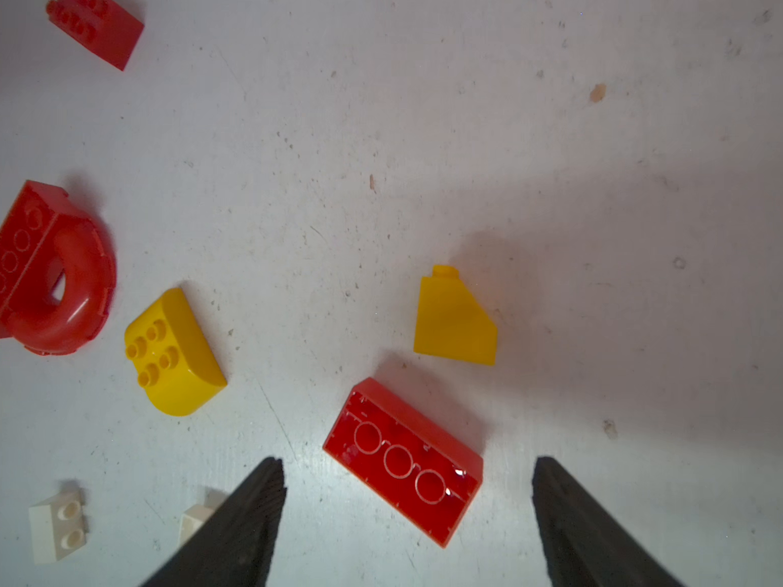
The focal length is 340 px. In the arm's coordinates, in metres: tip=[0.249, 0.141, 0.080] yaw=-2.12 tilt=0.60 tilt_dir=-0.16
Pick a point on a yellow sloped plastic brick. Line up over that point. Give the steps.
Yellow sloped plastic brick: pixel (455, 319)
Where the gripper would land: (446, 408)
Error right in the image ≈ 0.009 m
Error up in the image ≈ 0.041 m
Image right, in the arm's axes = (cos(yaw), sin(yaw)) = (cos(-2.12), sin(-2.12)) = (-0.522, -0.853)
Image up, in the arm's axes = (-sin(yaw), cos(yaw)) = (0.853, -0.522)
Move = error right × image right + error up × image up = 0.009 × (-0.522, -0.853) + 0.041 × (0.853, -0.522) = (0.030, -0.029) m
Goal = tip + move = (0.249, 0.141) + (0.030, -0.029) = (0.279, 0.112) m
Distance to move = √(0.030² + (-0.029)²) = 0.042 m
Lined up already (within 0.02 m)? 0.042 ≥ 0.02, so no
